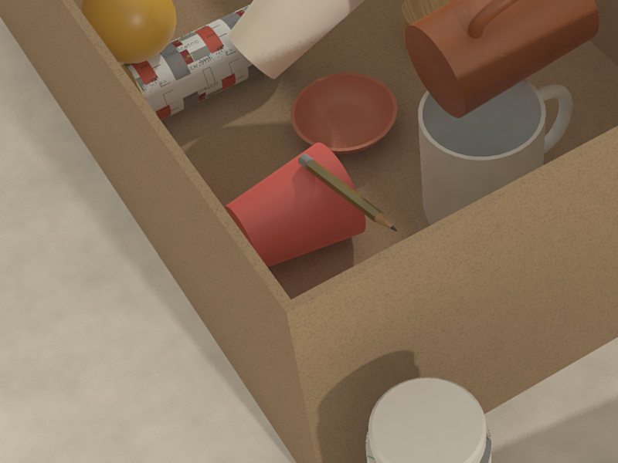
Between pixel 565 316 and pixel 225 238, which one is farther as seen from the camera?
pixel 565 316

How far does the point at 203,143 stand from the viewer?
1096 mm

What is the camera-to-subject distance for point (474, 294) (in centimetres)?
80.8

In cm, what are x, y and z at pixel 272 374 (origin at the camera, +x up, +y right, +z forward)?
(-8.8, -2.2, 84.1)

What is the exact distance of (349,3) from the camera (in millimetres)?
1043

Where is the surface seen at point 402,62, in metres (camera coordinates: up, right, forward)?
(0.139, 0.076, 1.130)

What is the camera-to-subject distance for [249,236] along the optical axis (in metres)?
0.960

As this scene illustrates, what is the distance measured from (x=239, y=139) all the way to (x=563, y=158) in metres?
0.385

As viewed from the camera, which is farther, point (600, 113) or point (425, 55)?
point (600, 113)

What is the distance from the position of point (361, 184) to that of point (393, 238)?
0.195ft

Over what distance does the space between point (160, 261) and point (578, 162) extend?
375 millimetres

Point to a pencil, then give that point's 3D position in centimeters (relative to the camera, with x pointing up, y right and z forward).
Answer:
[344,190], at (2.8, 2.4, 93.7)

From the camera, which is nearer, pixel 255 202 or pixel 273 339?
pixel 273 339

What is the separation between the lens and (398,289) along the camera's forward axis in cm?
76.2

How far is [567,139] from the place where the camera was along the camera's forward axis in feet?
3.479

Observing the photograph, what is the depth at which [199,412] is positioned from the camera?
37.23 inches

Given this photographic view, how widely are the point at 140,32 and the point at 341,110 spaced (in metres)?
0.172

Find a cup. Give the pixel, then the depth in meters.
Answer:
[297,210], 0.964 meters

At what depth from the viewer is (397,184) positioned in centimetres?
105.0
